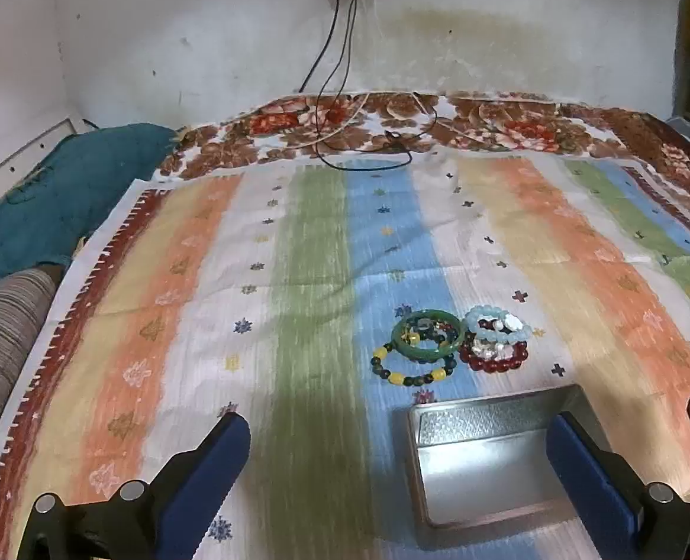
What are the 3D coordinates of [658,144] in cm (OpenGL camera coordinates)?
(94.8, 46.7, -76.5)

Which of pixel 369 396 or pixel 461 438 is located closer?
pixel 461 438

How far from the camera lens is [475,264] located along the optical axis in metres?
0.454

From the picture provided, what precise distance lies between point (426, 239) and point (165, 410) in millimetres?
398

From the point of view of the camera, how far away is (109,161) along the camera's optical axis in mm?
712

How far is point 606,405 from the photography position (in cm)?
26.9

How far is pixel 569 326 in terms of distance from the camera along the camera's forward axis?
35.6 cm

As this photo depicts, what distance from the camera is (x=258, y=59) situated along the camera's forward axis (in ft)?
2.884

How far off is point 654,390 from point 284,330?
41.7cm

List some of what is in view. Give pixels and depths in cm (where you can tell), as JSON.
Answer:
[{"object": "pale blue bead bracelet", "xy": [496, 324]}, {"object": "green bangle", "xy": [428, 336]}, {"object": "yellow-and-dark bead bracelet", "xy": [413, 372]}, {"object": "floral blanket", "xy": [510, 126], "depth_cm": 83.4}, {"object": "teal pillow", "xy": [55, 197]}, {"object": "striped cloth", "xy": [303, 292], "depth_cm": 44.8}]

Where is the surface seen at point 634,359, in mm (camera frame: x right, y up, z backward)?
(322, -84, -305)

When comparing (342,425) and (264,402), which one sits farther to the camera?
(264,402)

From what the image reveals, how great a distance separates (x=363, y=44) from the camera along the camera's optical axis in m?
0.859

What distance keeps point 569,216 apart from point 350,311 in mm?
429

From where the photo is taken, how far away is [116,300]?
0.478 m

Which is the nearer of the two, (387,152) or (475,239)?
(475,239)

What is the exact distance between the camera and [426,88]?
94.0 centimetres

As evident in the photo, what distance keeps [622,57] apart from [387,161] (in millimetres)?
951
